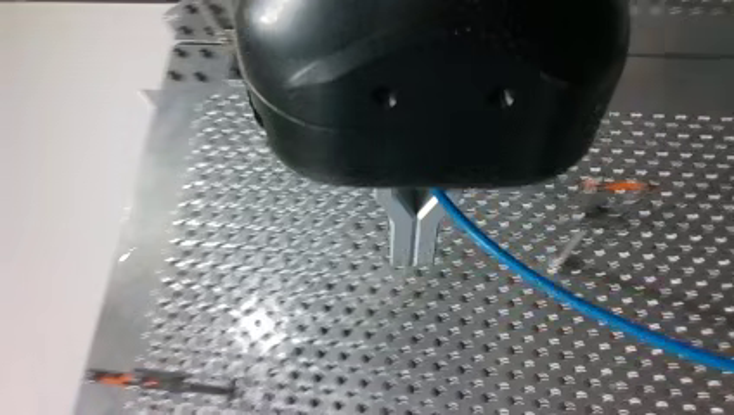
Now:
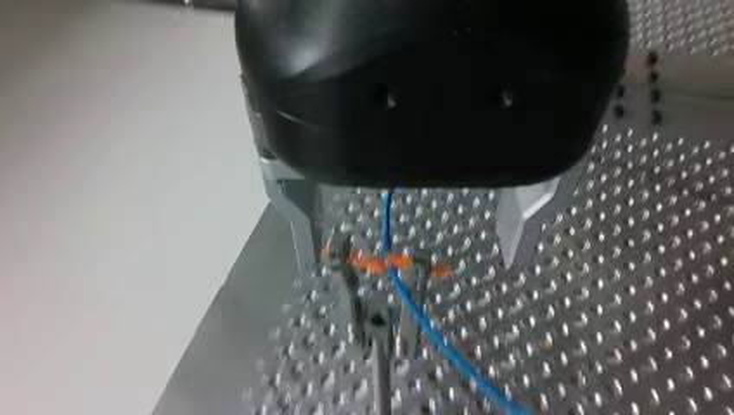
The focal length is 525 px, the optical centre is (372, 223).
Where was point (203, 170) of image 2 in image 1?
[70, 197]
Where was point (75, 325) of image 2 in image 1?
[9, 350]
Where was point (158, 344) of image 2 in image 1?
[68, 355]
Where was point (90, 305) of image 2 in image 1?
[15, 332]
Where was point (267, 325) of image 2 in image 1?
[136, 332]
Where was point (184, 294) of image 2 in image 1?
[77, 313]
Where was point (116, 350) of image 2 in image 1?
[41, 363]
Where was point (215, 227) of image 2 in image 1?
[89, 251]
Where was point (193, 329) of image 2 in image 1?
[89, 339]
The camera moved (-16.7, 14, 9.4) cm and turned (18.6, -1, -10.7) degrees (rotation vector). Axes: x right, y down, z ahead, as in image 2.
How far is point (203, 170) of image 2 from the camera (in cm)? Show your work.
Match in image 1: (70, 197)
Lens distortion: small
With the camera's turn undone = (70, 197) rotated by (-18.6, 1, 10.7) degrees = (70, 313)
Parallax in y = 313 − 170 = 143 px
Pixels from centre = 313 − 223 = 90 px
Depth = (focal length × move down − pixels from centre × move ahead) / parallax = (525 × 14 − 90 × 9.4) / 143 = (7350 − 846) / 143 = 6504 / 143 = 45.5 cm
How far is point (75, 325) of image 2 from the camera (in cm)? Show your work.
Match in image 1: (9, 350)
Lens distortion: small
With the camera's turn undone = (9, 350) rotated by (-18.6, 1, 10.7) degrees = (-56, 467)
Parallax in y = 467 − 325 = 142 px
Pixels from centre = 467 − 223 = 244 px
Depth = (focal length × move down − pixels from centre × move ahead) / parallax = (525 × 14 − 244 × 9.4) / 142 = (7350 − 2293.6) / 142 = 5056.4 / 142 = 35.6 cm
